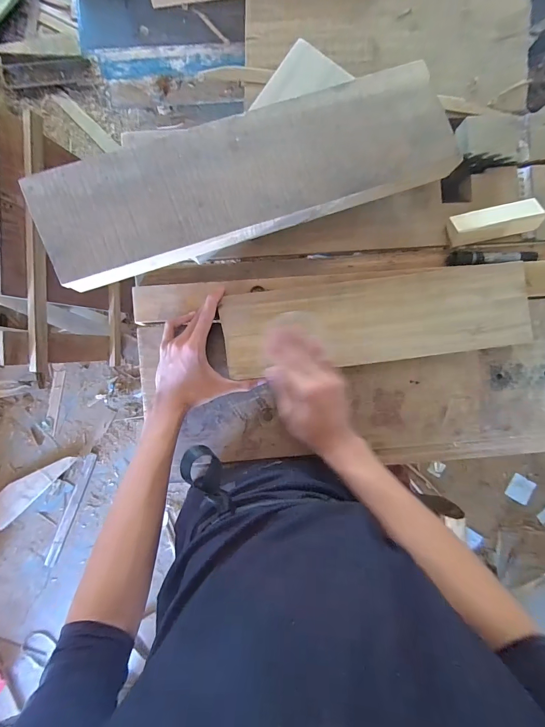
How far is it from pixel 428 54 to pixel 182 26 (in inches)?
16.16

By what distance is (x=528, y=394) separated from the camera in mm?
504

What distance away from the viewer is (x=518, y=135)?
507mm

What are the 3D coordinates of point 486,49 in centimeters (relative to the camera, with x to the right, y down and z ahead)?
(34.1, -50.1, 53.4)

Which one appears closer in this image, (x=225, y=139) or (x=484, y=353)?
(x=225, y=139)

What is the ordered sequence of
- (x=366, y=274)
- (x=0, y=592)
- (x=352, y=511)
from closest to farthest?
(x=352, y=511) < (x=366, y=274) < (x=0, y=592)

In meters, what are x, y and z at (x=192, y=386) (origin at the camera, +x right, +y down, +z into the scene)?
(-0.104, 0.030, 0.439)

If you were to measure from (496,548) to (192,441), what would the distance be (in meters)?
1.52

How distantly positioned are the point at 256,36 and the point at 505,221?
47.6 centimetres

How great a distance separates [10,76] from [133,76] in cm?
113.7

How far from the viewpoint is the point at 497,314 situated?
0.46m

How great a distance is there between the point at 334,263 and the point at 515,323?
263 millimetres

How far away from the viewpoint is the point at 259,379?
45.8cm

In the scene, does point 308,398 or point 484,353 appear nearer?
point 308,398

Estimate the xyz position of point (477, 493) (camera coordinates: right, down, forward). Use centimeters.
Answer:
(86.0, 54.5, 140.3)

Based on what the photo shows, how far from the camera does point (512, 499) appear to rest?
1388 millimetres

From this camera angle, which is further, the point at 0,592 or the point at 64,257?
the point at 0,592

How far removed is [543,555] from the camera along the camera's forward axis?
1370mm

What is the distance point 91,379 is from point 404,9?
1379mm

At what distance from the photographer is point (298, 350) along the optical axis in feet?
1.43

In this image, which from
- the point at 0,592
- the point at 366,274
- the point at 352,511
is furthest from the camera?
the point at 0,592

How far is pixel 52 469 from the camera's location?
1319mm

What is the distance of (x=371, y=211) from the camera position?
0.49 metres
